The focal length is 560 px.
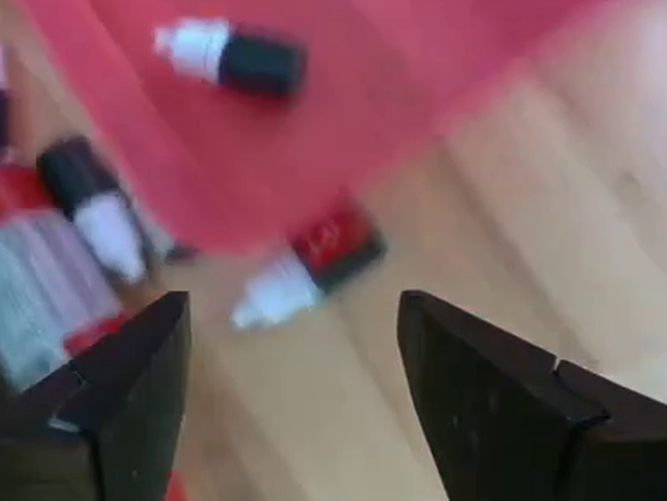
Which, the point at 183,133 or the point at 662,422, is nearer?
the point at 662,422

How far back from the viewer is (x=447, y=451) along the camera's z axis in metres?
0.095

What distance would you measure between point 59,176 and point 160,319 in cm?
10.1

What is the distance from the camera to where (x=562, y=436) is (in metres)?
0.068

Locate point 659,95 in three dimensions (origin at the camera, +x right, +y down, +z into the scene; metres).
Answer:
(0.098, -0.047, 0.182)

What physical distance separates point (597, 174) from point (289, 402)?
115 millimetres

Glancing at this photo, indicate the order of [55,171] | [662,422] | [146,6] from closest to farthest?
1. [662,422]
2. [55,171]
3. [146,6]

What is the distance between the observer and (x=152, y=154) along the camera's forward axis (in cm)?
17.9

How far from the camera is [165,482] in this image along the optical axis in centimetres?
8.4

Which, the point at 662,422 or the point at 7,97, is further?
the point at 7,97

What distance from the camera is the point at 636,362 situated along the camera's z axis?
0.173 m

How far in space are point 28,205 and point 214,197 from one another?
57 millimetres

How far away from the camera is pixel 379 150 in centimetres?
18.0

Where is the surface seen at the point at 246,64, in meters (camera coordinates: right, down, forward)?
(-0.027, -0.057, 0.167)

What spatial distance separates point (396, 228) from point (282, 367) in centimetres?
5.5

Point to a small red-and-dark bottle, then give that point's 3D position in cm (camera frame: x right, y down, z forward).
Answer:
(306, 264), at (-0.8, 0.4, 16.6)

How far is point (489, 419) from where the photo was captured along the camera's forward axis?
0.269ft

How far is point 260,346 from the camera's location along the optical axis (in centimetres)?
17.2
